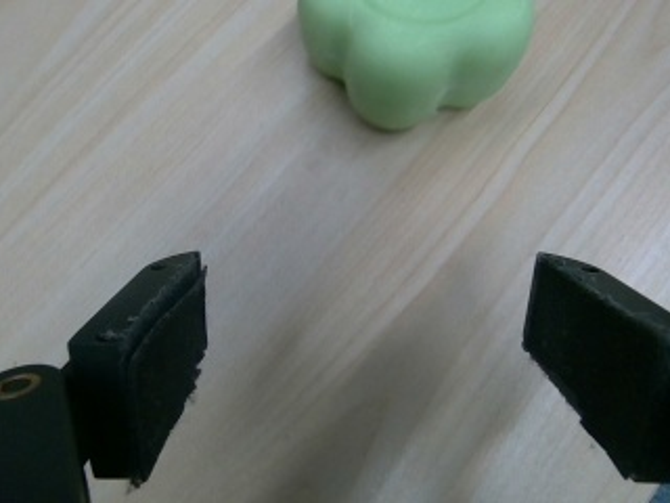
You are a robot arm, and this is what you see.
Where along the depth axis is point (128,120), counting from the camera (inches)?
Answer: I'd say 5.9 in.
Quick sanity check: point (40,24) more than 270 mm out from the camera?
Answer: nope
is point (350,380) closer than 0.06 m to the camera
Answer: nope
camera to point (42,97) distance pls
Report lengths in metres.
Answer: Approximately 0.153 m.
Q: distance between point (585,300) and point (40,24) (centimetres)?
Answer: Approximately 19.2 cm.
